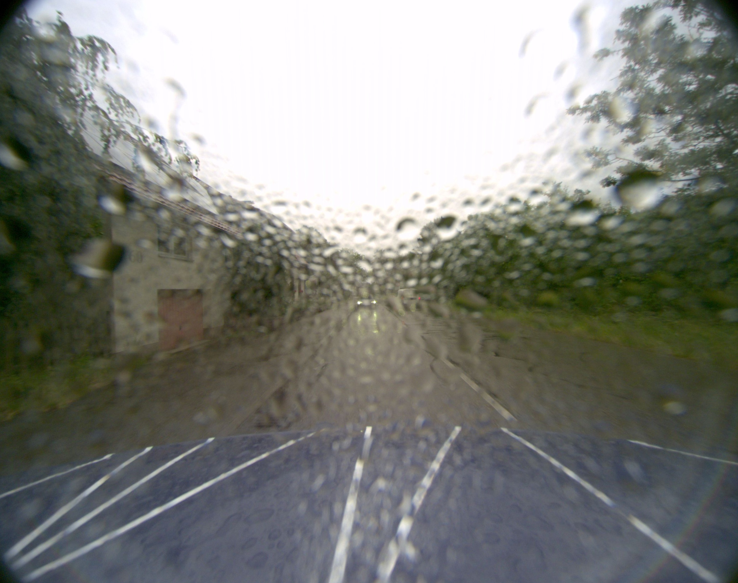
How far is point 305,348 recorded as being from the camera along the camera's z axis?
8020 millimetres

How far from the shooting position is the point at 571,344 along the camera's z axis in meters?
8.13

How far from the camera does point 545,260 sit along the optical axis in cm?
1208

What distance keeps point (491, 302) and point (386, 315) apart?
6.90 meters

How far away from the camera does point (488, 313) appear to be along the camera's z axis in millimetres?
14224

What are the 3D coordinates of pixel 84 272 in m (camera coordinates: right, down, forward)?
(-5.76, -0.38, 5.35)

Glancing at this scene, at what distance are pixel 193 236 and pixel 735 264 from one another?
50.6 ft

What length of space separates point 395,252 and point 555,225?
61025mm

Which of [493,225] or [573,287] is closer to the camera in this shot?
[573,287]

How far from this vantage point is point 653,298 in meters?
8.42

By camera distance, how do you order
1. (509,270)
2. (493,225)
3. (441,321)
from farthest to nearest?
(493,225), (509,270), (441,321)

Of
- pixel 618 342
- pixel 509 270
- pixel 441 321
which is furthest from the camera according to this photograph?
pixel 509 270

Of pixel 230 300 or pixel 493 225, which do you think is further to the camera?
pixel 493 225

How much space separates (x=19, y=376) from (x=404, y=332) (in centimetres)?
956

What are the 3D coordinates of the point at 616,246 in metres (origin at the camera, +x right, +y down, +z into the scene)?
(10.15, -1.84, 10.78)

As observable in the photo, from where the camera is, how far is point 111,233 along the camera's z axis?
608cm

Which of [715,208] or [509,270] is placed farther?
[509,270]

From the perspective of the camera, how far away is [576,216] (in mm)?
11341

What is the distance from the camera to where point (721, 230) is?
723 centimetres

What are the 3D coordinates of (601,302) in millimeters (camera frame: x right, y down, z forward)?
(8606, 411, 9725)

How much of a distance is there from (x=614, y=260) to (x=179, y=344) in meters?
16.2

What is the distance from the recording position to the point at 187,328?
9010 millimetres

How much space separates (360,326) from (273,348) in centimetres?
531
